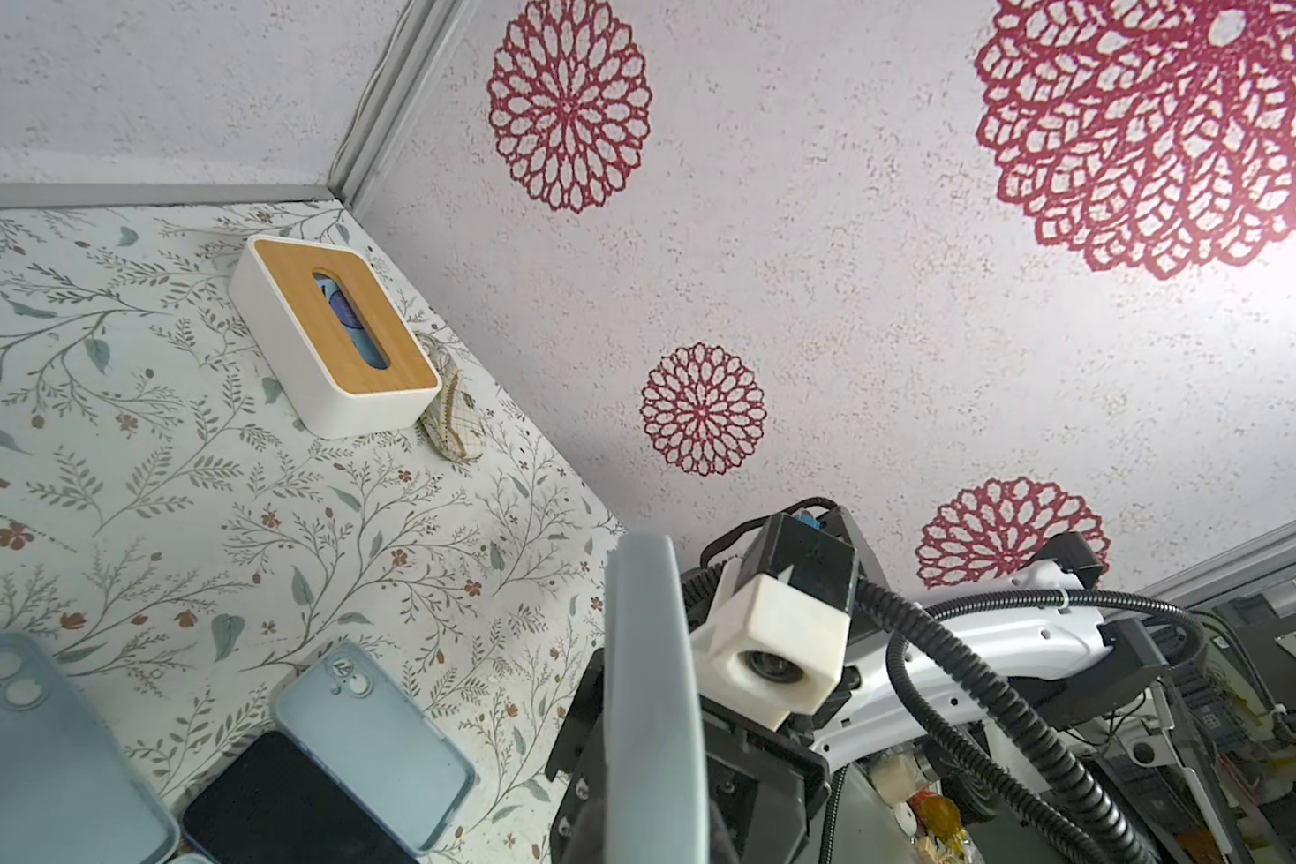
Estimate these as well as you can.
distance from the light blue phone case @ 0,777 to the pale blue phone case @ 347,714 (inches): 6.9
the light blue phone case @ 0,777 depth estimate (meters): 0.307
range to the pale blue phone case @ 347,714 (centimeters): 43.9
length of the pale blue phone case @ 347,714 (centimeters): 14.8
